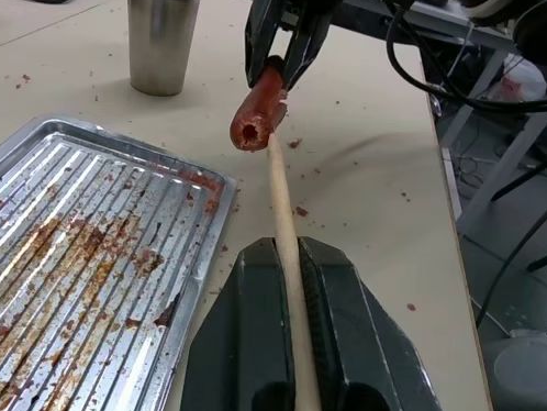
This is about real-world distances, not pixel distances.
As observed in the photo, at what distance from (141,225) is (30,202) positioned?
0.065 meters

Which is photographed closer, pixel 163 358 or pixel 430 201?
pixel 163 358

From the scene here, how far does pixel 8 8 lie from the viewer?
1.564 feet

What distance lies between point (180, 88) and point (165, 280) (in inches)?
9.35

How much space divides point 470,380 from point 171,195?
0.206m

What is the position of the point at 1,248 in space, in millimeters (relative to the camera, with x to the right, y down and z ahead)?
(-140, 22, 215)

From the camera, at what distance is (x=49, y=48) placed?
420mm

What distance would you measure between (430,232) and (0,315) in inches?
11.00

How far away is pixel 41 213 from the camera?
0.240 m

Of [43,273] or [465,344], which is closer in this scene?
[43,273]

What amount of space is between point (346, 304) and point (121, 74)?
0.403m

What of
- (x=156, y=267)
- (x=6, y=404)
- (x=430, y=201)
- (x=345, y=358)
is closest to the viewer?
(x=345, y=358)

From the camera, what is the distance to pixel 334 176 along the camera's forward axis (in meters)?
0.359

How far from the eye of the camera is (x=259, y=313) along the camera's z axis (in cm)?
6.8

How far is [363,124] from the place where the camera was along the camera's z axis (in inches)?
17.74

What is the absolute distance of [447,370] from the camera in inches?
9.21

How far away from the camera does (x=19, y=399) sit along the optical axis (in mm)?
163

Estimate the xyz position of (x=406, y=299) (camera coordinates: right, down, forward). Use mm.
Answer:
(82, 58, 268)

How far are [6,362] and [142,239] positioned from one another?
9.4 centimetres

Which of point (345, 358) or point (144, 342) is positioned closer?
point (345, 358)

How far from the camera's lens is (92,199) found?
10.21 inches

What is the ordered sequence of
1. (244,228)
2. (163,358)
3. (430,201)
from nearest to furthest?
(163,358)
(244,228)
(430,201)

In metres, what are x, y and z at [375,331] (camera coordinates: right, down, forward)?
(0.016, 0.020, 0.068)
